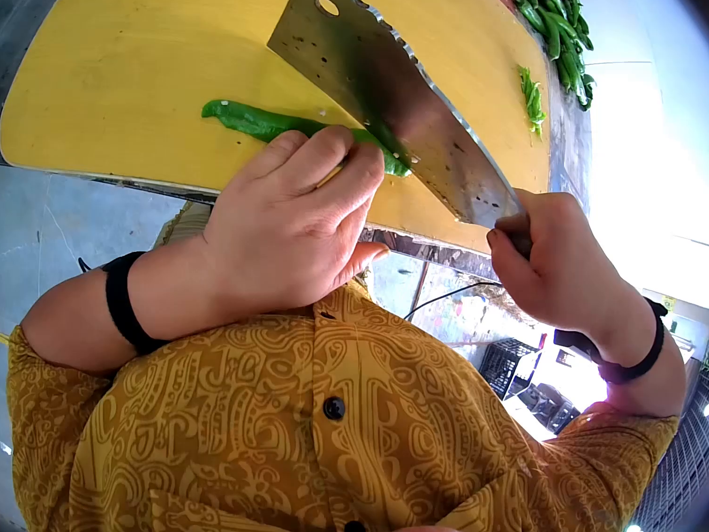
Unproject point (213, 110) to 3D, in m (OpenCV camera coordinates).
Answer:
(-0.079, -0.090, 0.132)

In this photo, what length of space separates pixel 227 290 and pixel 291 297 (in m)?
0.04

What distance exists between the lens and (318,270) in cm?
15.3

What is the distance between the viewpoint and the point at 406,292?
1275 mm

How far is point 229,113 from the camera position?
13.7cm

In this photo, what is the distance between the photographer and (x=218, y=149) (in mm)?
143

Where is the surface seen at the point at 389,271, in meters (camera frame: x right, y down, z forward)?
(0.149, 0.023, 1.198)

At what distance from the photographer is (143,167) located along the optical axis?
0.12m

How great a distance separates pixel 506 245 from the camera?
0.16m

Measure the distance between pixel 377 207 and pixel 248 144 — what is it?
102 millimetres

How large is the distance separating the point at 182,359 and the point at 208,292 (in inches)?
1.61

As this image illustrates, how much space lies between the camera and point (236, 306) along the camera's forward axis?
0.503 ft

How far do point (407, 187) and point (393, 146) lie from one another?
0.04 meters

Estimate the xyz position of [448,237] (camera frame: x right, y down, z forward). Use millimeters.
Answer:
(85, -25, 249)

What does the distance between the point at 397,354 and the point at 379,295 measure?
3.468ft

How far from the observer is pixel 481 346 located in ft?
5.94

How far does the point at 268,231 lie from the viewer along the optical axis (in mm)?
136
